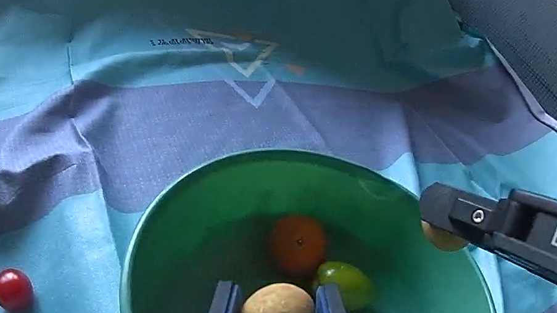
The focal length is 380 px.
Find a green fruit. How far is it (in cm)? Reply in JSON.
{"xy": [354, 287], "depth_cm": 24.6}
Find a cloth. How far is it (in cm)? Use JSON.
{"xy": [5, 106], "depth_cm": 30.4}
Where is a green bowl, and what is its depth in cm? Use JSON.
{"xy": [204, 234], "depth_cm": 24.5}
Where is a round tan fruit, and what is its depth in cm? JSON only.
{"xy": [279, 312], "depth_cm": 10.7}
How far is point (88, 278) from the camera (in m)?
0.196
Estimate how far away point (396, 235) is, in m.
0.265
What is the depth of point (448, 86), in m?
0.569
